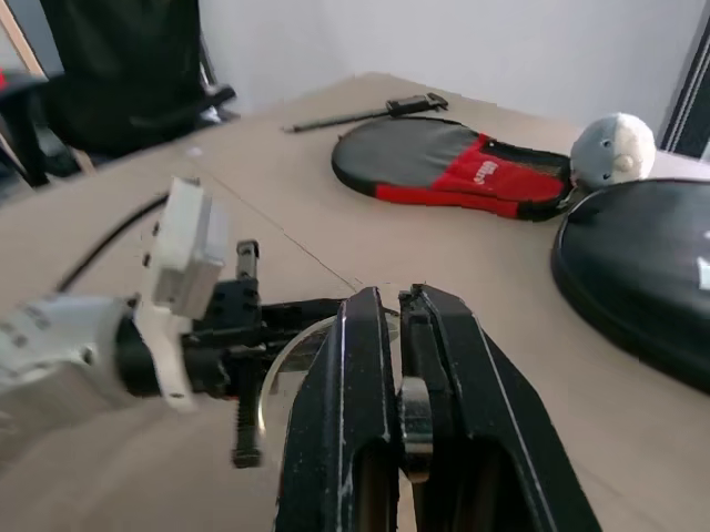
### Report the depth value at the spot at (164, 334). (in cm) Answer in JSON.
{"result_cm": 19.5}

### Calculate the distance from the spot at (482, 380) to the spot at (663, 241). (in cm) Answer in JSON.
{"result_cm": 35.4}

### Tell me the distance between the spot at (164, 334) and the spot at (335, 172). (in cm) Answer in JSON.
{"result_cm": 34.8}

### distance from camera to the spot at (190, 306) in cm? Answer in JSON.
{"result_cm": 19.4}

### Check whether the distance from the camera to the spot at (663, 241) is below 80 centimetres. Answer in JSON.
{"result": true}

